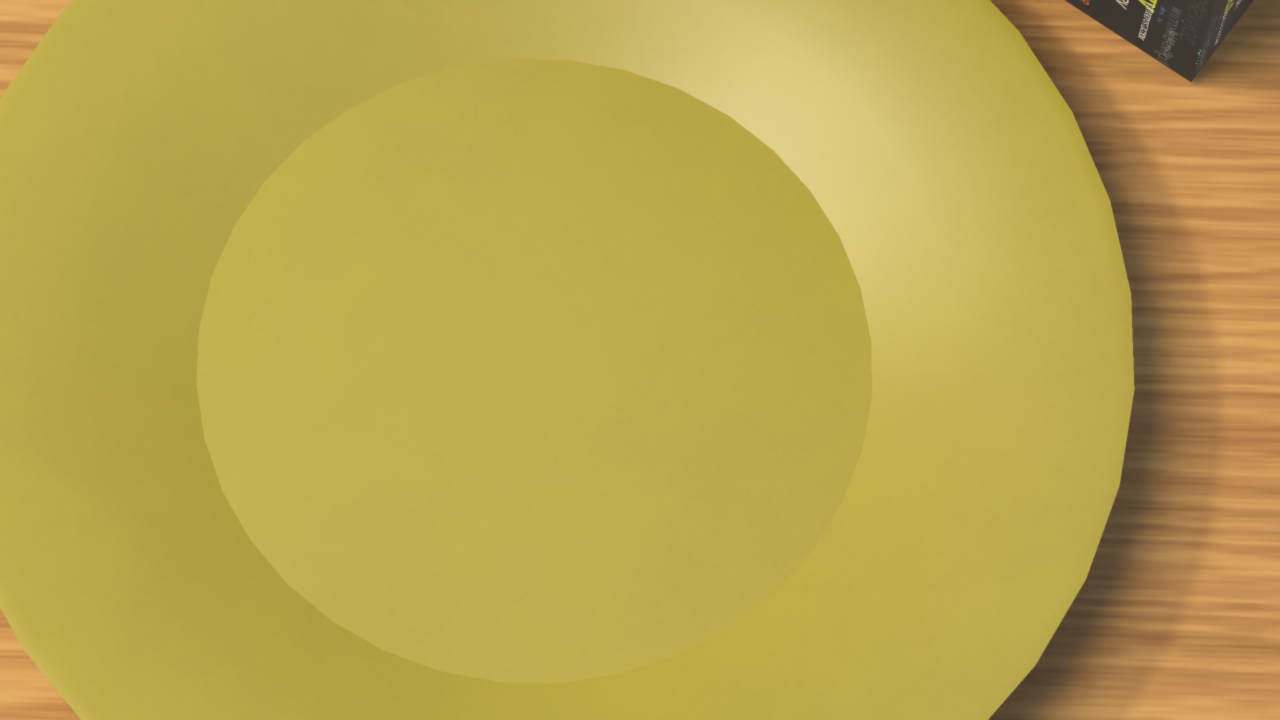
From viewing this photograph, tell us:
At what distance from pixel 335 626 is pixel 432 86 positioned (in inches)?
4.23

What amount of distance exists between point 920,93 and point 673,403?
74 millimetres

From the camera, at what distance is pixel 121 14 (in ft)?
2.906

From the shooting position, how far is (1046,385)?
0.865 meters

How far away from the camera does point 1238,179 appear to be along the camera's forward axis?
0.898 meters

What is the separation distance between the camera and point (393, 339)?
877mm

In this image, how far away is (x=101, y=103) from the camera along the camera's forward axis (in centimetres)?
88.1

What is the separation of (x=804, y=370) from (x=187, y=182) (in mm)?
118

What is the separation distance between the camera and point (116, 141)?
34.66 inches

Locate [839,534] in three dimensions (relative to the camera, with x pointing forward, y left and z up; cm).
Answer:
(86.4, -3.6, -3.1)

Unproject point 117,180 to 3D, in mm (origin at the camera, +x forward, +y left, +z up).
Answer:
(879, 95, 33)

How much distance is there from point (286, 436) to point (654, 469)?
0.218 feet

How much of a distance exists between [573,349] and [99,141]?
9.4cm

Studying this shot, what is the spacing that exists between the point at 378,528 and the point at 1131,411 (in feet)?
0.455

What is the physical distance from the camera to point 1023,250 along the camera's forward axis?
876 mm

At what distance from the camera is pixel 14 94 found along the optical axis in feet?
2.877

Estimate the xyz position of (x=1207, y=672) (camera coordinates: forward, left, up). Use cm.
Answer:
(86.1, -10.1, -5.6)

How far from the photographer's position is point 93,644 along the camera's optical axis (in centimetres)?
84.0
